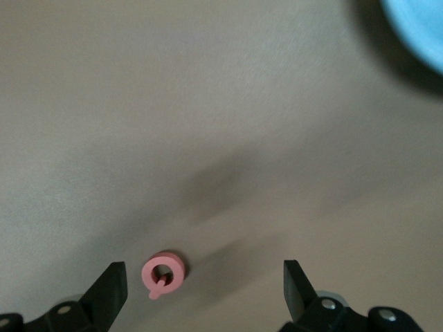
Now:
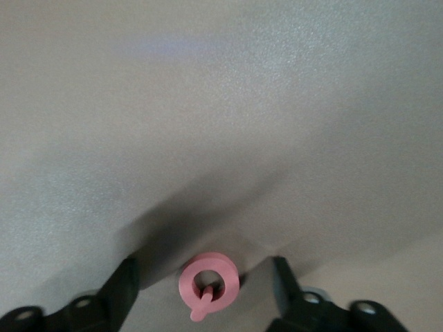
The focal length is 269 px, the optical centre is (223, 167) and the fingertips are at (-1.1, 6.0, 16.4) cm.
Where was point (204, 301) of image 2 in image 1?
[159, 285]
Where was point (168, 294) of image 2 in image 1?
[134, 280]
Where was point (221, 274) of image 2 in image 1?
[171, 268]
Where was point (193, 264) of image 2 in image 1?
[153, 259]
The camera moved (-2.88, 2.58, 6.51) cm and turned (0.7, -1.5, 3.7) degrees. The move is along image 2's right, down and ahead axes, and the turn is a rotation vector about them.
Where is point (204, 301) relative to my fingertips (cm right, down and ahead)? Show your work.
Match in image 1: (159, 285)
Lens distortion: small
Corrected for the turn = (159, 285) rotated by (-0.7, 1.5, -3.7) degrees = (174, 292)
Shift in x = 174 - 204 = -30 px
Pixels from centre = 174 - 223 = -49 px
Depth = (focal length * move right - pixels from centre * move ahead) / shift = (269 * (-2.88) - (-49) * 6.51) / (-30) = (-774.72 - (-318.99)) / (-30) = -455.73 / (-30) = 15.2 cm
Right of the camera = (x - centre x) * depth / focal length = (204 - 223) * 15.2 / 269 = -1.1 cm
Down from the camera = (y - centre y) * depth / focal length = (301 - 167) * 15.2 / 269 = 7.6 cm
From the fingertips = (right, down, depth) - fingertips = (-1.1, 7.6, 15.2) - (-1.1, 6.0, 16.4) = (0.0, 1.6, -1.2) cm
Would closing now pinch that exact spot? maybe
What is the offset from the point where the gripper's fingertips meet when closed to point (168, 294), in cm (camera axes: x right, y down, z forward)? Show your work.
Match in image 1: (134, 280)
Lens distortion: small
Corrected for the turn = (134, 280) rotated by (-0.7, 1.5, -3.7) degrees = (149, 288)
Shift in x = 149 - 168 = -19 px
Pixels from centre = 149 - 223 = -74 px
Depth = (focal length * move right - pixels from centre * move ahead) / shift = (269 * (-2.88) - (-74) * 6.51) / (-19) = (-774.72 - (-481.74)) / (-19) = -292.98 / (-19) = 15.4 cm
Right of the camera = (x - centre x) * depth / focal length = (168 - 223) * 15.4 / 269 = -3.1 cm
Down from the camera = (y - centre y) * depth / focal length = (294 - 167) * 15.4 / 269 = 7.3 cm
From the fingertips = (right, down, depth) - fingertips = (-3.1, 7.3, 15.4) - (-1.1, 6.0, 16.4) = (-2.0, 1.3, -1.0) cm
Would closing now pinch that exact spot? maybe
